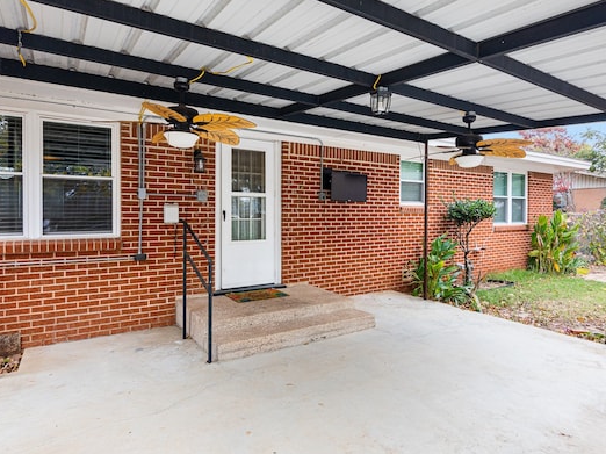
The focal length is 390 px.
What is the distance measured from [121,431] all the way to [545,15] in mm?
3950

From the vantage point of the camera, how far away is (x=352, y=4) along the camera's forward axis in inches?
89.1

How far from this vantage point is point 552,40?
2.61 metres

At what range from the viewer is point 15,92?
3879mm

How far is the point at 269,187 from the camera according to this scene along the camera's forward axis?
18.5 feet

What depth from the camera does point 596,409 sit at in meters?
2.97

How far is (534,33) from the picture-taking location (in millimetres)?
2683

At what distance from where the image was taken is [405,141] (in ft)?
22.2

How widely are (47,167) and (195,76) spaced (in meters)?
1.92

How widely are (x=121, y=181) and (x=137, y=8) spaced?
2370mm

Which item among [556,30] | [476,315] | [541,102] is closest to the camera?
[556,30]

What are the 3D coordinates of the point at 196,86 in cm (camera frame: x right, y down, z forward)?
(-114, -151, 420)

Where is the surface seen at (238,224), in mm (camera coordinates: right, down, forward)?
(-878, -35, 5407)

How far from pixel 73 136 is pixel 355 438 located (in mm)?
4057

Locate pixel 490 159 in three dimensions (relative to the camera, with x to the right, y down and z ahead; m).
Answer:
(3.99, -1.44, 8.29)

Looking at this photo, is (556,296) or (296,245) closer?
(296,245)

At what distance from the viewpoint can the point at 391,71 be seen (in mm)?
3668

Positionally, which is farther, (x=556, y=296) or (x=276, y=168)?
(x=556, y=296)

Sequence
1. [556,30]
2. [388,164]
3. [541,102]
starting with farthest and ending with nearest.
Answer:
1. [388,164]
2. [541,102]
3. [556,30]

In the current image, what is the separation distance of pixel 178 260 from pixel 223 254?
2.03 ft

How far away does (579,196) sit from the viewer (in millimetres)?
18144

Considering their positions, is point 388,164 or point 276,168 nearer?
point 276,168

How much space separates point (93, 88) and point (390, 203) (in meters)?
4.80
